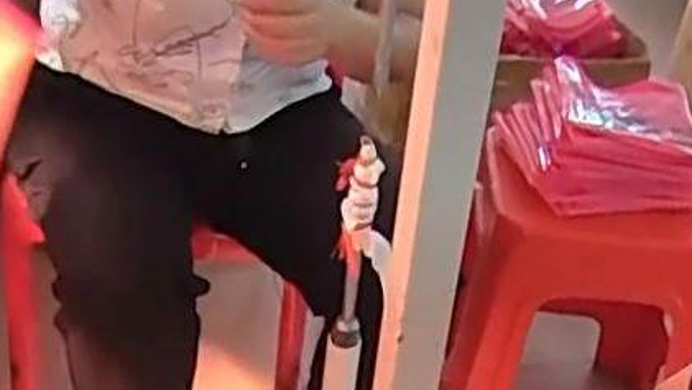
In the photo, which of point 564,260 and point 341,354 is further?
point 564,260

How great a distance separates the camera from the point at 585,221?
119.5cm

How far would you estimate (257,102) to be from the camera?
110.2 cm

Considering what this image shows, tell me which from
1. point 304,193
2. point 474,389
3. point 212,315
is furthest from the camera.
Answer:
point 212,315

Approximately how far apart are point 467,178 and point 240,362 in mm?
900

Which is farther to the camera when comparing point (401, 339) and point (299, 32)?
point (299, 32)

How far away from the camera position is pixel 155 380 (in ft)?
3.378

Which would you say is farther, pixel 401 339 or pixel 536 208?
pixel 536 208

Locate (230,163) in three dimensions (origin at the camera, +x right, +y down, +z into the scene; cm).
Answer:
(-12.6, -3.4, 108.6)

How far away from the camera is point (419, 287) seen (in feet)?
2.325

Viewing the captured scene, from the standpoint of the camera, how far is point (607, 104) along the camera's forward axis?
1270 mm

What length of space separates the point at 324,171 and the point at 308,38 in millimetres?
257

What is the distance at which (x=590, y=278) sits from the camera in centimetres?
121.3

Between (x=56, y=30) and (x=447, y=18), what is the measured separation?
629mm

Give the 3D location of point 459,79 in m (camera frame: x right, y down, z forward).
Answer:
(0.075, -0.076, 0.647)

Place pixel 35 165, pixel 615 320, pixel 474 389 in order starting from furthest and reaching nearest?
pixel 615 320 > pixel 474 389 > pixel 35 165

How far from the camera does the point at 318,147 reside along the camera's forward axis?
1.133 m

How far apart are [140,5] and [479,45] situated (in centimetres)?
48.0

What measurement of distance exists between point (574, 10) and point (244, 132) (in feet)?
3.942

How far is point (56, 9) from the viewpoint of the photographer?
108.7 cm

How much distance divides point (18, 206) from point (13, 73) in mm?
542

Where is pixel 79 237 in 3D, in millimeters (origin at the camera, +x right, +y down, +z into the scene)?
(-266, 43, 993)

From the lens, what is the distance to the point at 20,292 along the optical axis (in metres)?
1.236
